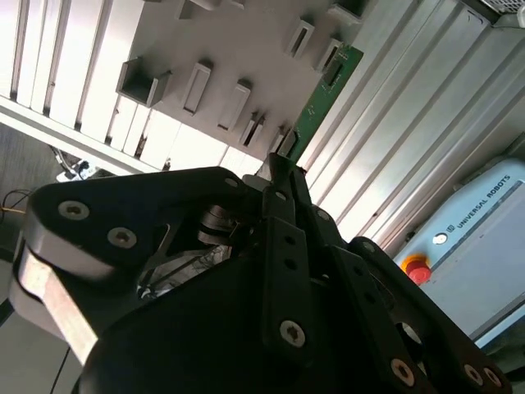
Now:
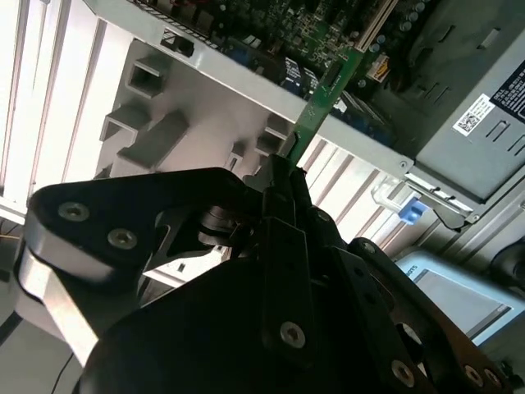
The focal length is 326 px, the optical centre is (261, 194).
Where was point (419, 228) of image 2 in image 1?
[508, 135]
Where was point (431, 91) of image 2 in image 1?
out of view
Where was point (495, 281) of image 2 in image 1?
out of view
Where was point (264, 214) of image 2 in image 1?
on the gripper
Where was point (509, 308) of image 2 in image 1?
out of view
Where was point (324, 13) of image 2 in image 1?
out of view
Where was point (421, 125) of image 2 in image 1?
out of view
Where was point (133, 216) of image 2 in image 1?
on the gripper
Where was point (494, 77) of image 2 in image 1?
out of view
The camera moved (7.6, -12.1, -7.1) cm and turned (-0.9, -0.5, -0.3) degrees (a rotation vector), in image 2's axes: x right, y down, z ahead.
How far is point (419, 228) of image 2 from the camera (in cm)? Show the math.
Match in image 1: (508, 135)
Lens distortion: small
Without the rotation = (508, 135) rotated by (0.9, 0.5, 0.3) degrees = (514, 131)
Shift in y = 131 - 228 = -97 px
Pixels from centre = 131 - 194 = -63 px
Depth = (focal length * move down - pixels from centre * move ahead) / shift = (326 * (-12.1) - (-63) * (-7.1)) / (-97) = (-3944.6 - 447.3) / (-97) = -4391.9 / (-97) = 45.3 cm
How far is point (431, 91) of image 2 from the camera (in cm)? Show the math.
Match in image 1: out of view, so can't triangulate
Estimated depth ≈ 24.7 cm
